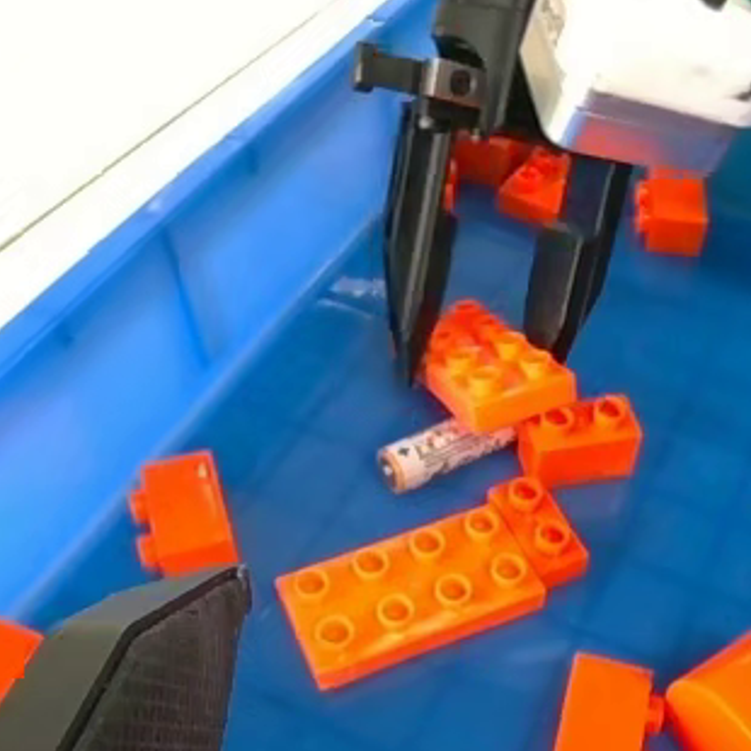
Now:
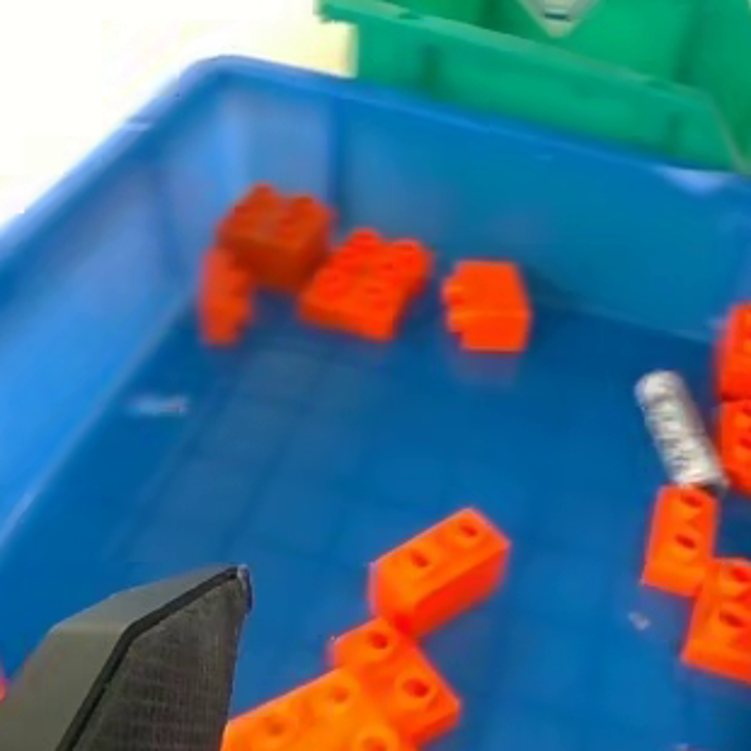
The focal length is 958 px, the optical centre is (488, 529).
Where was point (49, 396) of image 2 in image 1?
[280, 258]
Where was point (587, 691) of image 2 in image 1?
[706, 562]
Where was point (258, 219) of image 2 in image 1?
hidden
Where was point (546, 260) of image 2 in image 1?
[737, 172]
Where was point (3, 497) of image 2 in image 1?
[236, 339]
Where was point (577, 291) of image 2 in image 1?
out of view
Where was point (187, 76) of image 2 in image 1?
out of view
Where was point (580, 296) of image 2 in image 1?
out of view
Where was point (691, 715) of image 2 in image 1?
out of view
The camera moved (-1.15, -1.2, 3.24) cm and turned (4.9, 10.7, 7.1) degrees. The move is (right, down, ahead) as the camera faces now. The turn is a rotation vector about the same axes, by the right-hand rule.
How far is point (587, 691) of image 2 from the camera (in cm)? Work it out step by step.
Match in image 1: (706, 562)
Lens distortion: small
Without the rotation = (706, 562) rotated by (-4.9, -10.7, -7.1) degrees = (532, 627)
Shift in y = 627 − 691 = -64 px
Pixels from centre = 627 − 529 = 98 px
Depth = (focal length × move down − pixels from centre × move ahead) ÷ shift = (958 × (-1.2) − 98 × 3.24) ÷ (-64) = (-1149.6 − 317.52) ÷ (-64) = -1467.12 ÷ (-64) = 22.9 cm
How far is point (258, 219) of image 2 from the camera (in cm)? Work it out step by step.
Match in image 1: hidden, so can't triangulate
Depth ≈ 30.9 cm
